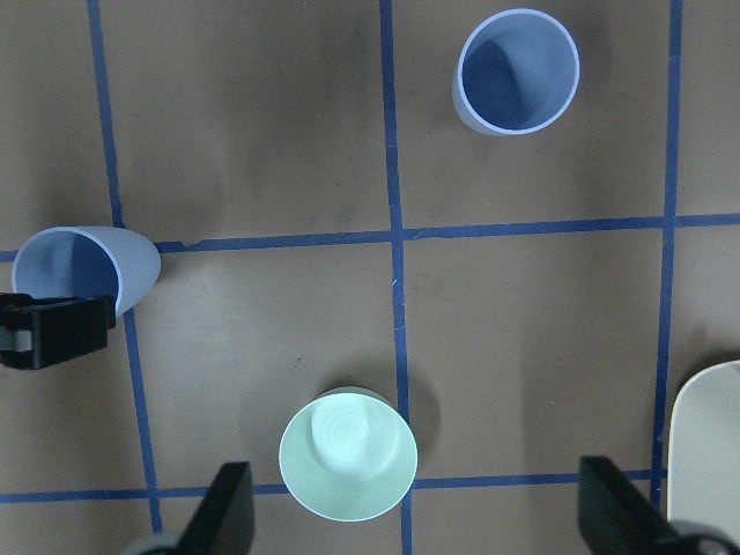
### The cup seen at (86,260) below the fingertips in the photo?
No.

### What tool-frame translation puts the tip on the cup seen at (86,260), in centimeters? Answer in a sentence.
I can touch the cup seen at (86,260) with my fingertips by moving 25.2 centimeters left, 4.3 centimeters up and 28.9 centimeters forward.

